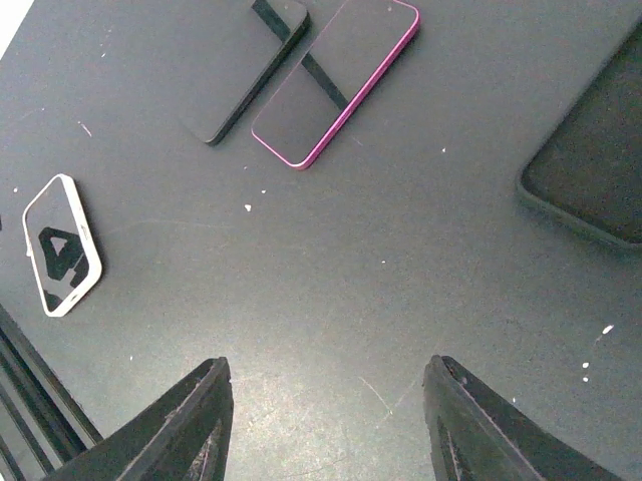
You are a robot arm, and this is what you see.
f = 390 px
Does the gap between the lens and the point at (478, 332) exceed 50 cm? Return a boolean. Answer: False
